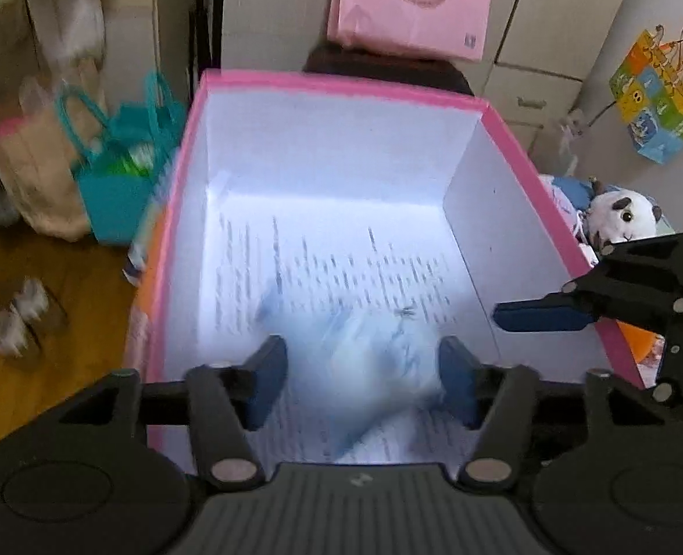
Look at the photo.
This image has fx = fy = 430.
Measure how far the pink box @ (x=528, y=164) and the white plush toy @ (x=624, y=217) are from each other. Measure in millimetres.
146 millimetres
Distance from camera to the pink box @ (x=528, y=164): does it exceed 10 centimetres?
yes
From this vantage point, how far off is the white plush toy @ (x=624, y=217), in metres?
0.314 metres
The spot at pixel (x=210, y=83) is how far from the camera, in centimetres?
24.5 centimetres
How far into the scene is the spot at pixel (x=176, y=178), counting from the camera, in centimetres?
18.0 centimetres
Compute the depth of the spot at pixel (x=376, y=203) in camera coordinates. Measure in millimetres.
346 millimetres
